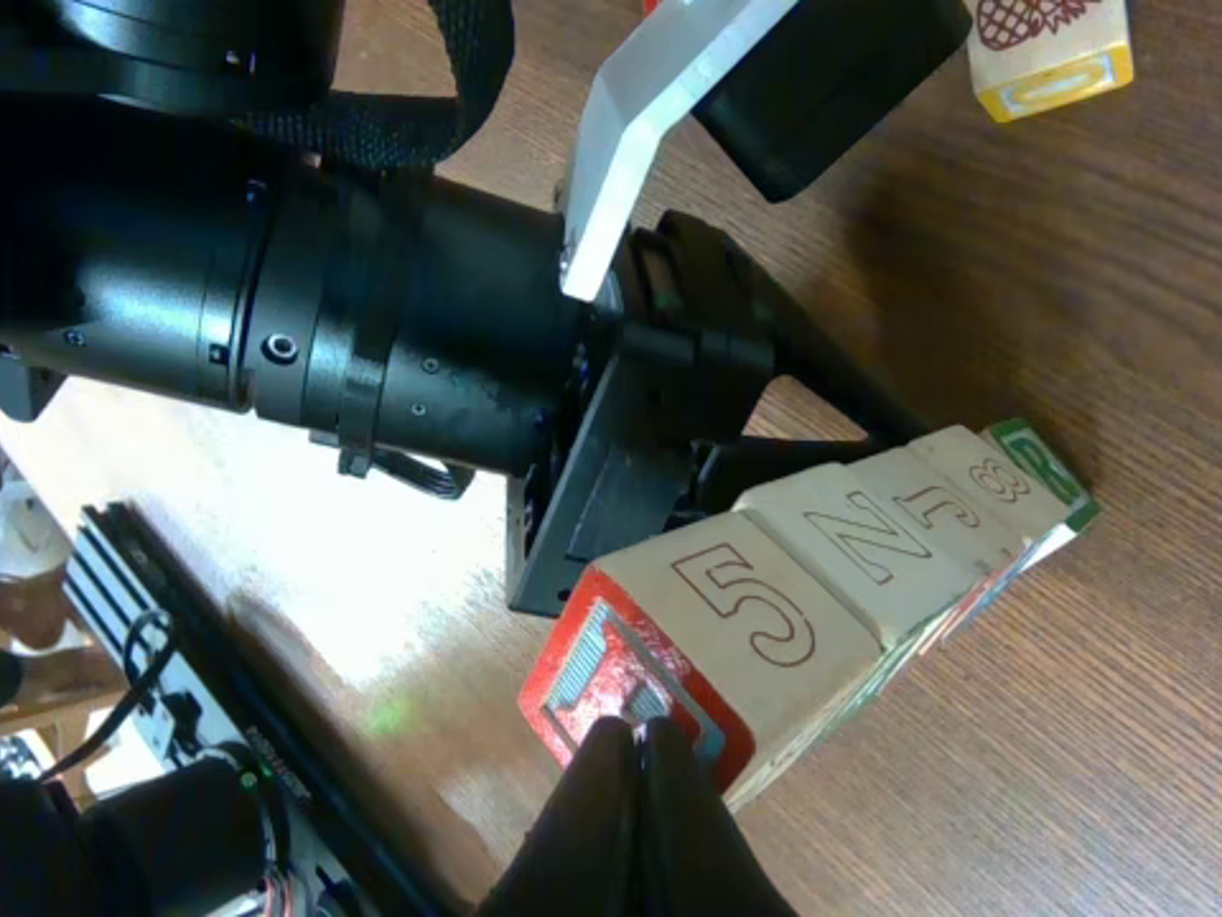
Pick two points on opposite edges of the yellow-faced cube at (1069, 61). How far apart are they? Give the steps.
Actual span ≈ 3.3 cm
Endpoints: (971, 61), (1131, 61)
Span in the image = 1131 - 971 = 160 px
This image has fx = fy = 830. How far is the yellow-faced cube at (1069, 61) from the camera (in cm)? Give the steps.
Depth = focal length * actual span / span in the image = 830 * 3.3 / 160 = 17.1 cm
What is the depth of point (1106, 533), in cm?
20.4
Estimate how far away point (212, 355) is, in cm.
14.7
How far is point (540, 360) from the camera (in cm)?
15.8
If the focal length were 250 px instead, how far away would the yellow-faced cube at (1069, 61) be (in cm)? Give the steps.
Depth = focal length * actual span / span in the image = 250 * 3.3 / 160 = 5.2 cm
